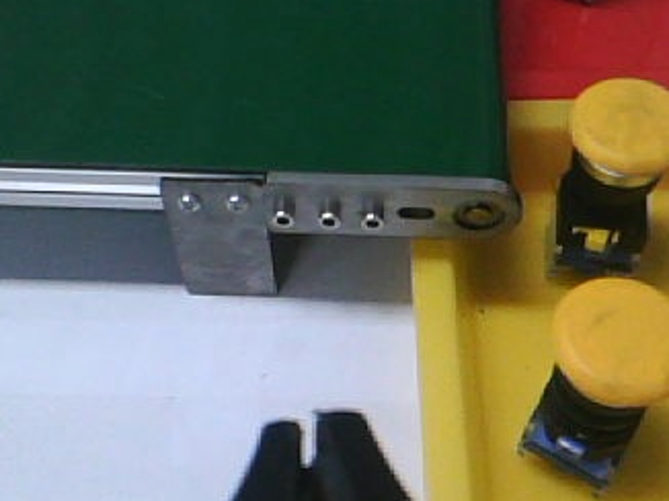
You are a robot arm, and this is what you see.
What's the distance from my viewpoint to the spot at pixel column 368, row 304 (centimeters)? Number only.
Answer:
37
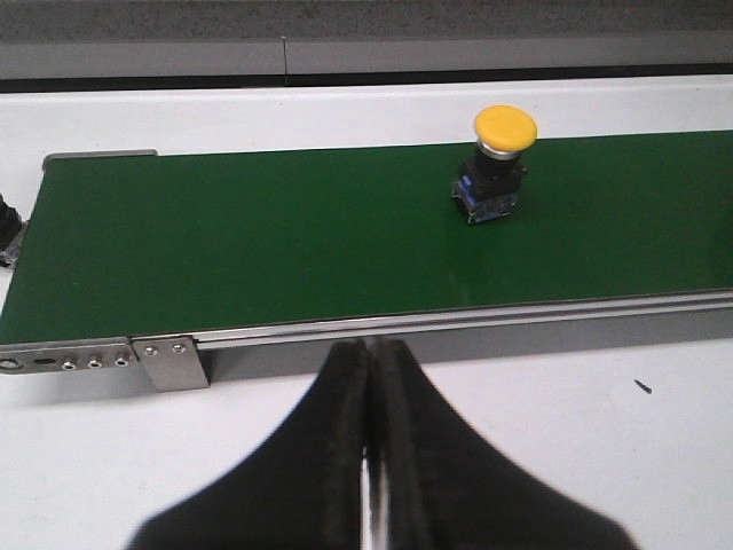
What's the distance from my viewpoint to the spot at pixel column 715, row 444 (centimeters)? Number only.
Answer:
37
